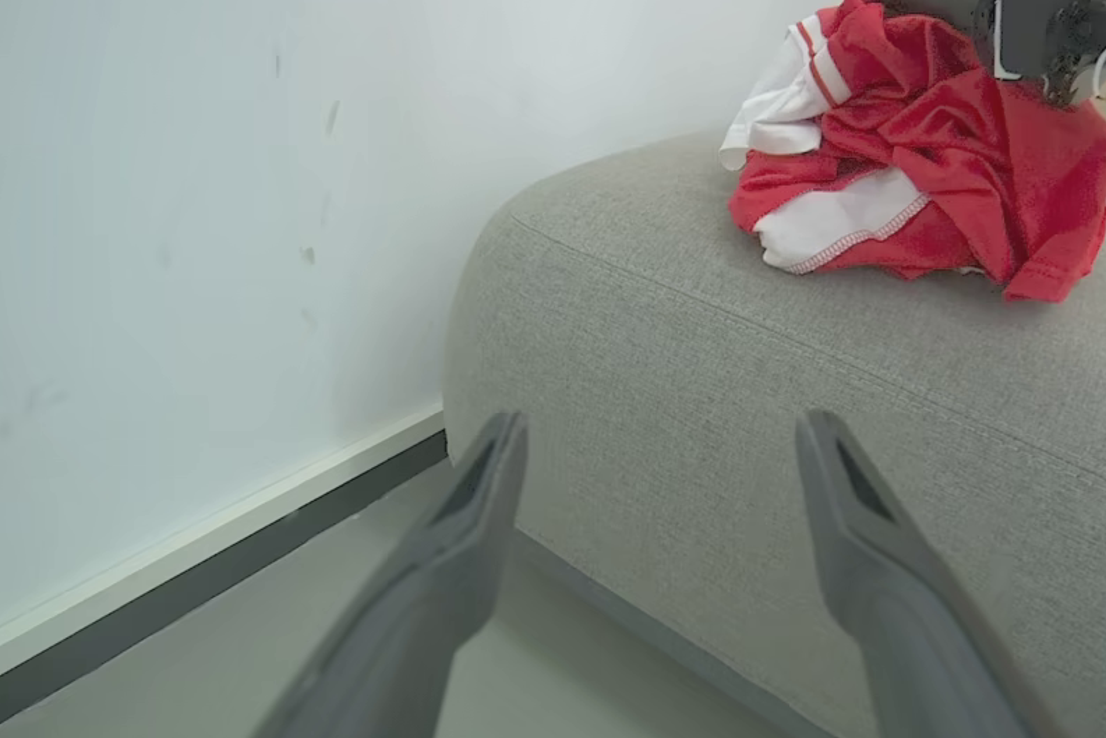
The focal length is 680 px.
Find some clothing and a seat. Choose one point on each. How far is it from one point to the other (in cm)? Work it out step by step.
Clothing: pixel (947, 158), depth ≈ 34.1 cm
Seat: pixel (1089, 406), depth ≈ 32.2 cm
Gap in the image plane ≈ 13.9 cm
Depth gap = 34.1 - 32.2 = 1.9 cm
Straight-line distance = √(gap in the image plane² + depth gap²) = √(13.9² + 1.9²) = 14.0 cm
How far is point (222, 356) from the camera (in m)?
0.47
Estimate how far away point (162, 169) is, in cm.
38.2
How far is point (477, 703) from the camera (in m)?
0.50
